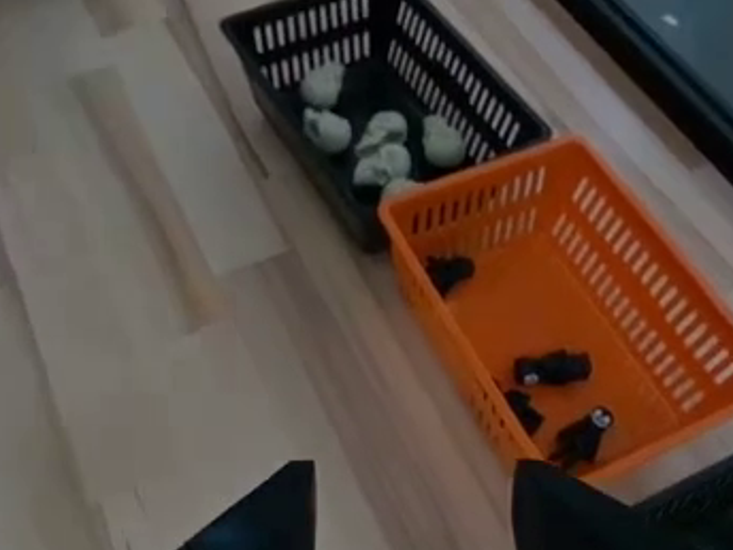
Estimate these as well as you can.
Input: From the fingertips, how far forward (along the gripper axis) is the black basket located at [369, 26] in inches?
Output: 14.5
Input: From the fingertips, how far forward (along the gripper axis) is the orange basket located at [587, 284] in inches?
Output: 10.0
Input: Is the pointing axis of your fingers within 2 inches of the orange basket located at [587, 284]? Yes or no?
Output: No
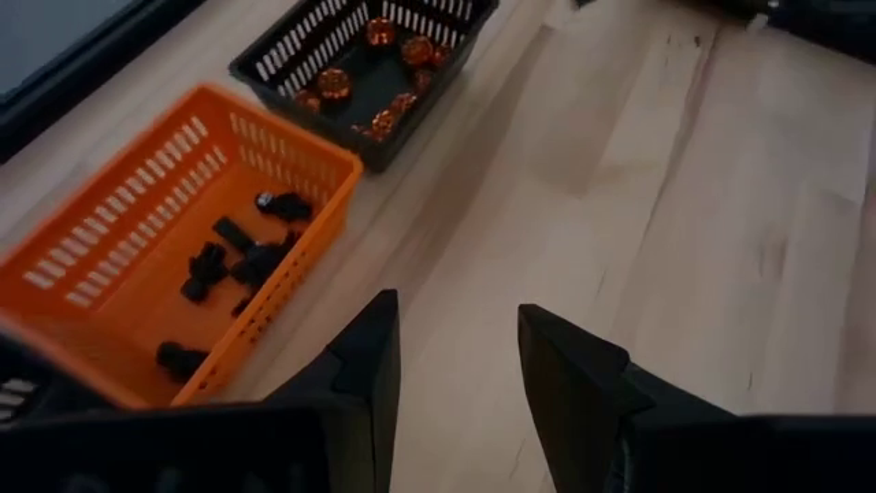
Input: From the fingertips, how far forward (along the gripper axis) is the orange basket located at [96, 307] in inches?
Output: 4.7
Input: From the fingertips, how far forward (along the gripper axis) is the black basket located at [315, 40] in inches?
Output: 9.8
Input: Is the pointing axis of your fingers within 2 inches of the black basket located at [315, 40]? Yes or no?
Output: No
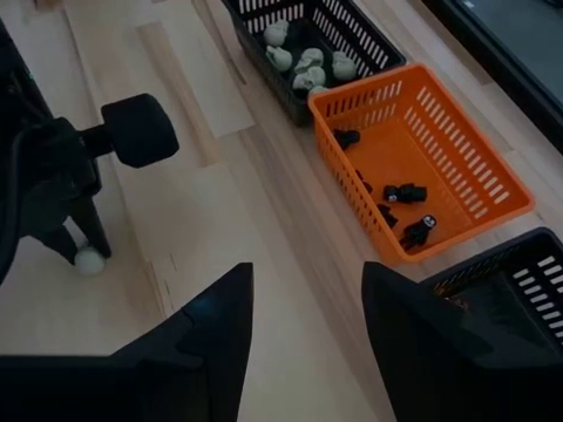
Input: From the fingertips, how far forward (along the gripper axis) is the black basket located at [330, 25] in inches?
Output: 13.7
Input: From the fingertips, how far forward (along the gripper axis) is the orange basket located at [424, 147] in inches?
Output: 9.9
